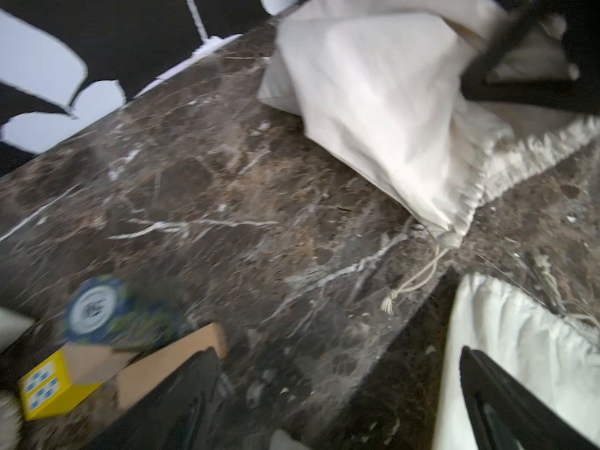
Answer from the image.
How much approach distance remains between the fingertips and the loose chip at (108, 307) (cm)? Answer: The fingertips would draw level with the loose chip at (108, 307) after a forward move of 5.4 cm.
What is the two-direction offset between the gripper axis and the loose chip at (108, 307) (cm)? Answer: The sideways and vertical offset from the gripper's axis to the loose chip at (108, 307) is 14.2 cm to the left and 2.9 cm down.
